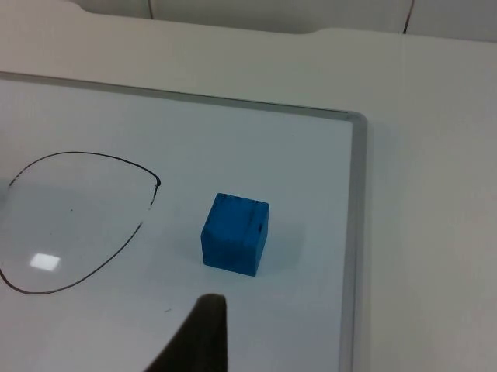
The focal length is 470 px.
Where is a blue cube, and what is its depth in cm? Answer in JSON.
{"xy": [234, 235], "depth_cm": 39.2}
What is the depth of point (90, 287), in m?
0.417
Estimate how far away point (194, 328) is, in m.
0.097
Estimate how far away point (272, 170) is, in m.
0.505
